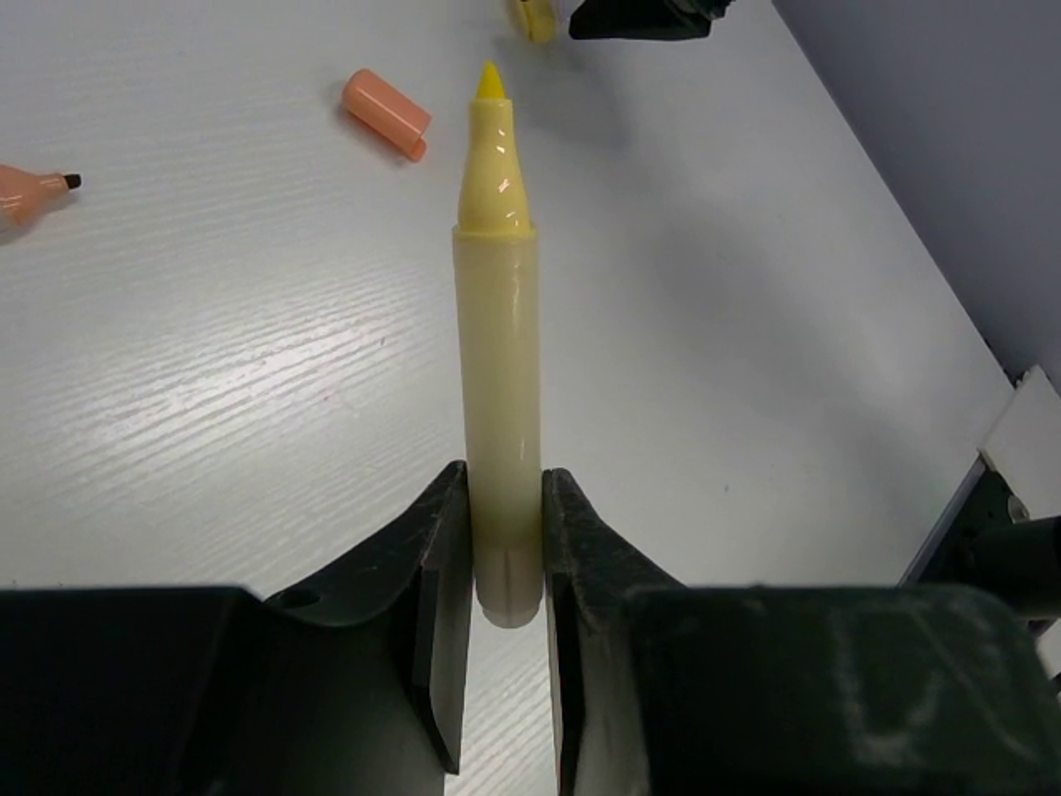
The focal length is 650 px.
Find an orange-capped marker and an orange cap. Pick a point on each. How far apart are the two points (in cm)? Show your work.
Orange-capped marker: at (27, 194), depth ≈ 21.6 cm
Orange cap: at (373, 100), depth ≈ 29.8 cm
Gap in the image plane ≈ 11.9 cm
Depth gap = 29.8 - 21.6 = 8.2 cm
Total distance = √(gap in the image plane² + depth gap²) = √(11.9² + 8.2²) = 14.5 cm
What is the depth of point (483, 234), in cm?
10.1
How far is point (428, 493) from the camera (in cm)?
12.0
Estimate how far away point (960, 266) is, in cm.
63.3
